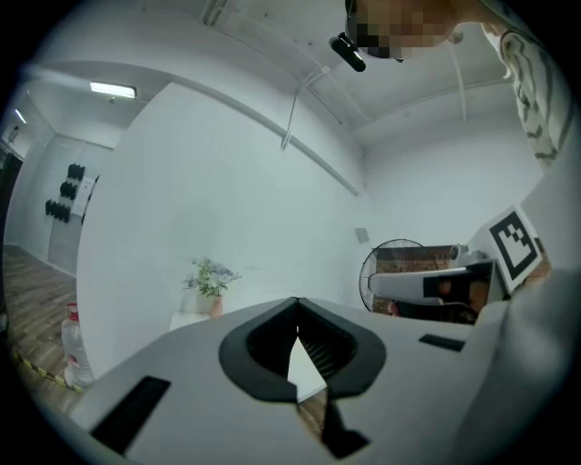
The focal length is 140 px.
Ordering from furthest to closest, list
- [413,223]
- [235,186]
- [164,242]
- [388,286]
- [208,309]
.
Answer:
[413,223], [235,186], [208,309], [164,242], [388,286]

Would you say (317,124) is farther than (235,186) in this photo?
Yes

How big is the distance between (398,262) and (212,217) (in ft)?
5.74

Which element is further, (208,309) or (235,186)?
(235,186)

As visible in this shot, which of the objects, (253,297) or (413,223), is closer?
(253,297)

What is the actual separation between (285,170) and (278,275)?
80.7 cm

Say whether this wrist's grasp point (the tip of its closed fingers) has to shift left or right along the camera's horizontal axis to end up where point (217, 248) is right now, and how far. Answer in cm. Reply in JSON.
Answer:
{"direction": "left", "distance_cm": 41.6}

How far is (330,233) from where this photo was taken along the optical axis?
1.33 metres

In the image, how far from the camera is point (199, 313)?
1.902 ft

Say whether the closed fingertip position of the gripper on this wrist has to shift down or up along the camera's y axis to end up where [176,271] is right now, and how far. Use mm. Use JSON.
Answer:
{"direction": "down", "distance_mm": 144}

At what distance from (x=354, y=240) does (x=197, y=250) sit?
64.39 inches

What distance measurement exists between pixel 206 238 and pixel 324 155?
132.1 cm

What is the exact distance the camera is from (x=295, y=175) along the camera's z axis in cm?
110.3

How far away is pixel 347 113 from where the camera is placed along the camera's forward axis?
161.1 centimetres

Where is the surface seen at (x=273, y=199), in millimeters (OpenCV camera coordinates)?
(-129, -229, 951)

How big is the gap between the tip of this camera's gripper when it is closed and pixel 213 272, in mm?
585

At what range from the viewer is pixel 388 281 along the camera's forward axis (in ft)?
0.34

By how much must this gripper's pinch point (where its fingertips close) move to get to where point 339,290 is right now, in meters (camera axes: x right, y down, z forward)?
(0.496, 0.575, 1.249)

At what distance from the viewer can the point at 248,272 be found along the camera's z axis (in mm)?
792

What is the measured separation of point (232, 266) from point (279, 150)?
0.94 m

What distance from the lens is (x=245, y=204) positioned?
818 millimetres

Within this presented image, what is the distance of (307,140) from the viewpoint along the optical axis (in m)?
1.16

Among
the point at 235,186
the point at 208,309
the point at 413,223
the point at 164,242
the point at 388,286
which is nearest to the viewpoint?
the point at 388,286

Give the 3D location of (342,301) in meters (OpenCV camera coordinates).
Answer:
(0.571, 0.783, 1.394)

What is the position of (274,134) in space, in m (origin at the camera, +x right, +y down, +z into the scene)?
(-0.145, -0.809, 1.002)

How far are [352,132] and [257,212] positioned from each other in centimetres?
208.8

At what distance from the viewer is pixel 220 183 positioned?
72.5cm
